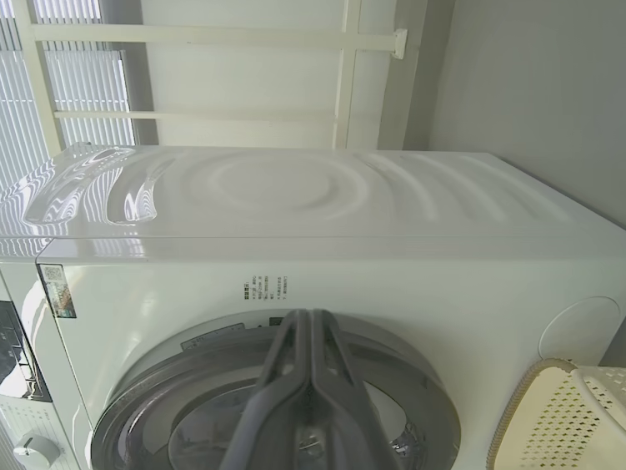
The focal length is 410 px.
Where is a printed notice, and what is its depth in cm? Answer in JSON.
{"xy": [263, 287], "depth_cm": 44.4}
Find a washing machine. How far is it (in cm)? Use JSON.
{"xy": [122, 277], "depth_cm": 42.9}
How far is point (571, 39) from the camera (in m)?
0.63
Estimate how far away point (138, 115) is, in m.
1.27
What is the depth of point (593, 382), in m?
0.47
